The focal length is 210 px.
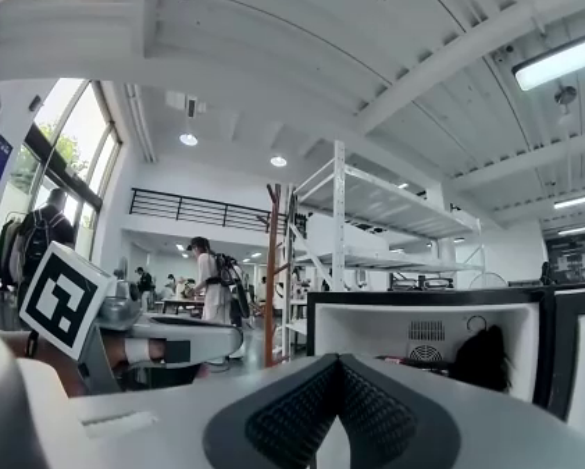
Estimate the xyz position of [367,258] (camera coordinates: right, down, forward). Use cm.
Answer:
(35.8, 11.2, 95.6)

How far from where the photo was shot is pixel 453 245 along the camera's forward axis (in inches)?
79.94

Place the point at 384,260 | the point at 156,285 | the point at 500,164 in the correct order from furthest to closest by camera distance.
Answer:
the point at 156,285 > the point at 500,164 > the point at 384,260

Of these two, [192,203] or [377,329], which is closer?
[377,329]

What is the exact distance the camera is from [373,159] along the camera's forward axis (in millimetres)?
2123

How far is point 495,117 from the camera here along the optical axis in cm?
131.8

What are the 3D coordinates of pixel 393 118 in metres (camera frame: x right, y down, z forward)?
(0.944, -1.172, 1.786)

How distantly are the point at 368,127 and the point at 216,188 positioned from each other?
540.5 cm

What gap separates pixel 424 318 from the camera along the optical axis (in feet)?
1.358

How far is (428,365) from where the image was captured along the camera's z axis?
337mm

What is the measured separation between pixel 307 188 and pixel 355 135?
902 mm

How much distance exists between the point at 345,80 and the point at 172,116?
15.630ft

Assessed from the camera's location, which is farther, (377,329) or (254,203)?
(254,203)

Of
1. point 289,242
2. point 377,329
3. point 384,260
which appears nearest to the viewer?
point 377,329

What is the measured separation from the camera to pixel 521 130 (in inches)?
50.32

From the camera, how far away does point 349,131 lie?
1.793 meters

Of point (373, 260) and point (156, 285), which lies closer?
point (373, 260)

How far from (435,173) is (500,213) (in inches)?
87.25

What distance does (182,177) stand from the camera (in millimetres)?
6071

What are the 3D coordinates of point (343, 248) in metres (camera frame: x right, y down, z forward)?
(0.223, 0.060, 0.898)

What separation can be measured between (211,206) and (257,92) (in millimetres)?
5099

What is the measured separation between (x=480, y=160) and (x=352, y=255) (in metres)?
2.600

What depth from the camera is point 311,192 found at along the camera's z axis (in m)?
1.328
